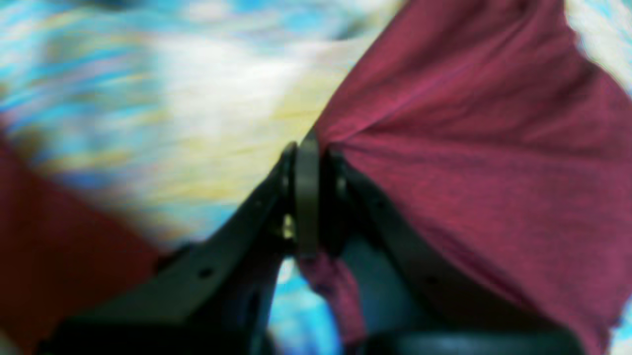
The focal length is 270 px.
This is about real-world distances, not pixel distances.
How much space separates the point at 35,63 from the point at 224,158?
0.283 ft

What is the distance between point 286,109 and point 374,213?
90 millimetres

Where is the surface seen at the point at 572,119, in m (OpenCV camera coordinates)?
(0.182, -0.042, 0.191)

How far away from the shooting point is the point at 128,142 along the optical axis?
0.122 m

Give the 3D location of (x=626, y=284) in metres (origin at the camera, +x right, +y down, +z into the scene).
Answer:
(0.223, 0.077, 0.190)

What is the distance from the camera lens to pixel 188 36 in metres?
0.133

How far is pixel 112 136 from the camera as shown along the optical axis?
0.120m

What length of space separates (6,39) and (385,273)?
0.174 m

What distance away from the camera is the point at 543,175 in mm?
169

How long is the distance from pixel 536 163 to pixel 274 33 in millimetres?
176

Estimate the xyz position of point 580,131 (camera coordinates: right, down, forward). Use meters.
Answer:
(0.192, -0.034, 0.195)

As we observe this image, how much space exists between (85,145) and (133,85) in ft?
0.111

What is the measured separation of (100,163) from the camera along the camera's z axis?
0.118 m

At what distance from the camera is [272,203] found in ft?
0.274

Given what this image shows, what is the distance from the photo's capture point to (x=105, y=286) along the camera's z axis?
116 mm

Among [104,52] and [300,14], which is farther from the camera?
[300,14]

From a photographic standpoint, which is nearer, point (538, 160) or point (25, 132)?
point (25, 132)

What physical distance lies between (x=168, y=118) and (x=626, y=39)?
396 millimetres

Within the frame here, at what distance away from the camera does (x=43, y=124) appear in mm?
112

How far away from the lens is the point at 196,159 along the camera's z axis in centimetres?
13.0
